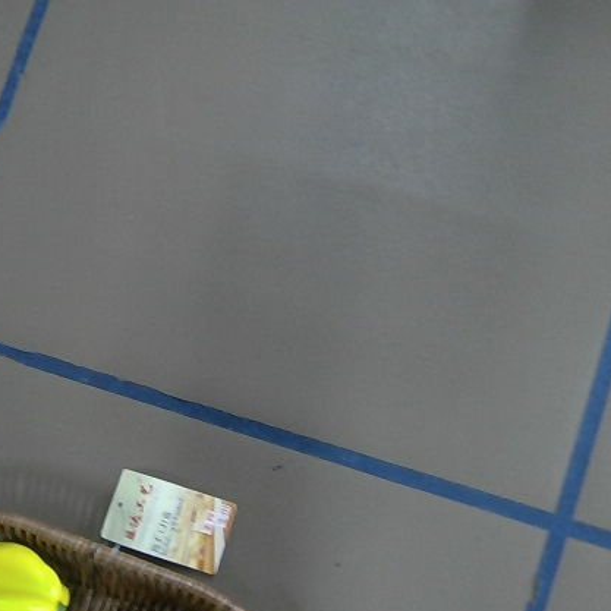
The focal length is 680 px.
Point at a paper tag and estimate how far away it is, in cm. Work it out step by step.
Location: (160, 519)
Edges: (111, 503), (225, 540)
Apparent size = √((225 − 111)² + (540 − 503)²) = 120 px
Physical size ≈ 7.1 cm
Distance = focal length × physical size ÷ apparent size = 680 × 7.1 ÷ 120 = 40.2 cm
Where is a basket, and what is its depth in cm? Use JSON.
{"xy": [120, 592], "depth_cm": 38.2}
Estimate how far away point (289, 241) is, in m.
0.413
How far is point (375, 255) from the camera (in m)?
0.405
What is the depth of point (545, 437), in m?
0.381
